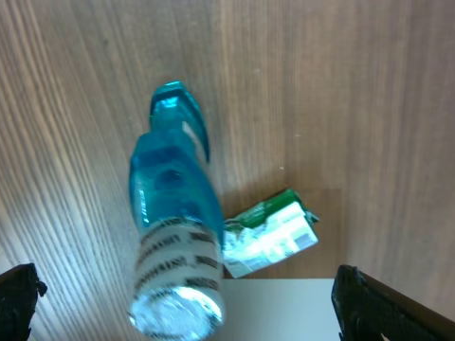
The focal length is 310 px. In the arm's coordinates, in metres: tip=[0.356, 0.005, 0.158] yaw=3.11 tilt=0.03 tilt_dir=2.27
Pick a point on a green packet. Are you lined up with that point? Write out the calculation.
Green packet: pixel (269, 232)
Where the gripper would land: (184, 278)
Gap right in the image ≈ 0.074 m
Gap up in the image ≈ -0.094 m (as if seen from straight overhead; perspective puts the point's pixel above the landing spot)
Image right, in the arm's axes = (cos(yaw), sin(yaw)) = (cos(3.11), sin(3.11)) = (-1.000, 0.032)
Image up, in the arm's axes = (-sin(yaw), cos(yaw)) = (-0.032, -1.000)
Move = gap right × image right + gap up × image up = 0.074 × (-1.000, 0.032) + (-0.094) × (-0.032, -1.000) = (-0.071, 0.096) m
Target = tip + move = (0.356, 0.005) + (-0.071, 0.096) = (0.285, 0.101) m
Length of the move = √((-0.071)² + 0.096²) = 0.119 m
Lined up (within 0.02 m)? 0.119 ≥ 0.02, so no
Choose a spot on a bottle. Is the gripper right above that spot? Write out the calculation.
Bottle: pixel (177, 308)
Where the gripper would land: (184, 278)
Gap right in the image ≈ -0.003 m
Gap up in the image ≈ -0.009 m
Image right, in the arm's axes = (cos(yaw), sin(yaw)) = (cos(3.11), sin(3.11)) = (-1.000, 0.032)
Image up, in the arm's axes = (-sin(yaw), cos(yaw)) = (-0.032, -1.000)
Move = gap right × image right + gap up × image up = -0.003 × (-1.000, 0.032) + (-0.009) × (-0.032, -1.000) = (0.003, 0.009) m
Target = tip + move = (0.356, 0.005) + (0.003, 0.009) = (0.359, 0.014) m
Length of the move = √(0.003² + 0.009²) = 0.009 m
Lined up (within 0.02 m)? 0.009 < 0.02, so yes
